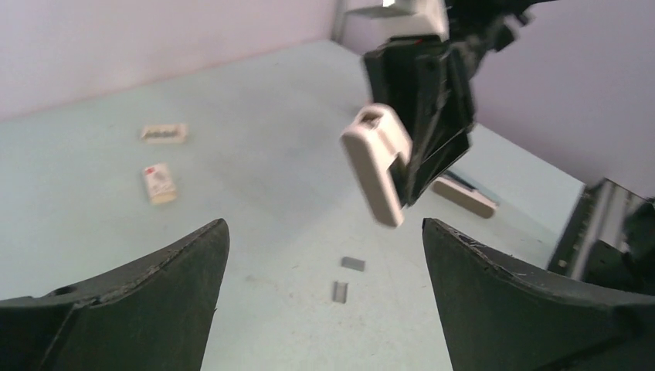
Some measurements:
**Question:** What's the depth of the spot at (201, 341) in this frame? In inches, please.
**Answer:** 4.6 inches

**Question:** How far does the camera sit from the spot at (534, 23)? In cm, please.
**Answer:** 62.6 centimetres

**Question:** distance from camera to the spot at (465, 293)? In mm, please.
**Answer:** 104 millimetres

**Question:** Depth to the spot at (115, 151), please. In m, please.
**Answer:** 0.482 metres

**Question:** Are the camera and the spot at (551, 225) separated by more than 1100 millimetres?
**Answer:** no

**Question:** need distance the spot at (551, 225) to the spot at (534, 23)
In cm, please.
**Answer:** 38.4 centimetres

